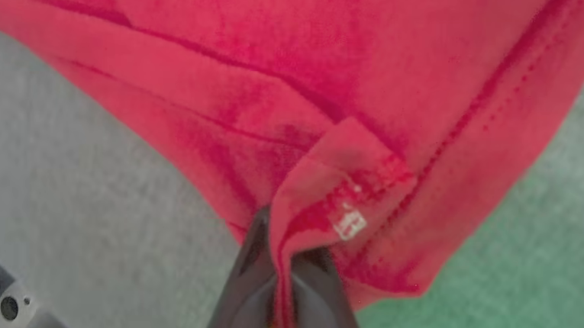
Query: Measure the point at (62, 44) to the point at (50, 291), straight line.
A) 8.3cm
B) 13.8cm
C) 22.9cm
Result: A
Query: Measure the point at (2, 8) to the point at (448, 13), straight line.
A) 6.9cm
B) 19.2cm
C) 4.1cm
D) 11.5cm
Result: D
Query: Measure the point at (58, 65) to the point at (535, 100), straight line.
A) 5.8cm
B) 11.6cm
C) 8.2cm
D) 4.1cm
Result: B
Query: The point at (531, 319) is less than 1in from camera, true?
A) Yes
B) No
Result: B
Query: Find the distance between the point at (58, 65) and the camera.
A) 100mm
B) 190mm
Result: A
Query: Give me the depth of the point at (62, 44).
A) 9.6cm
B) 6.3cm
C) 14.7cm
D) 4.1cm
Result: A
